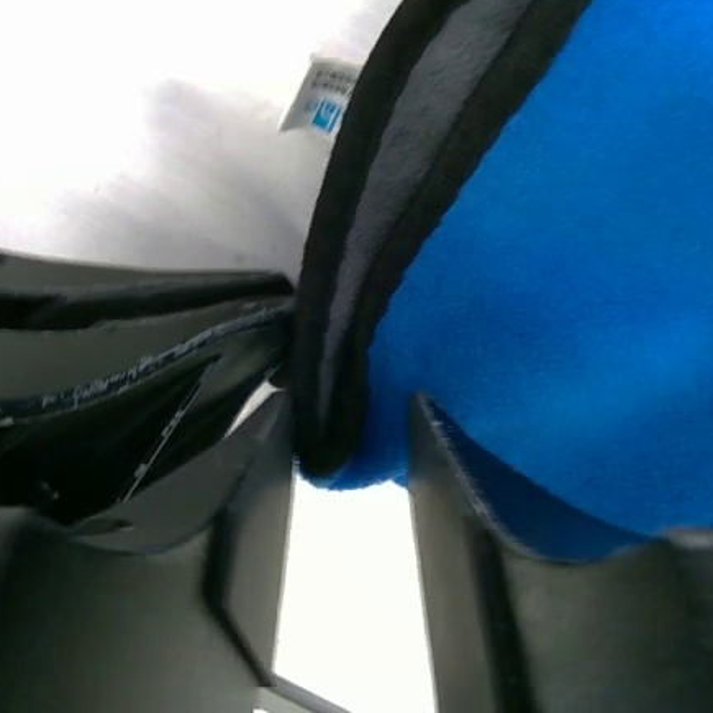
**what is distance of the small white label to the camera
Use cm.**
16.2 cm

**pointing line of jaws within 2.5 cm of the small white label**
Nope

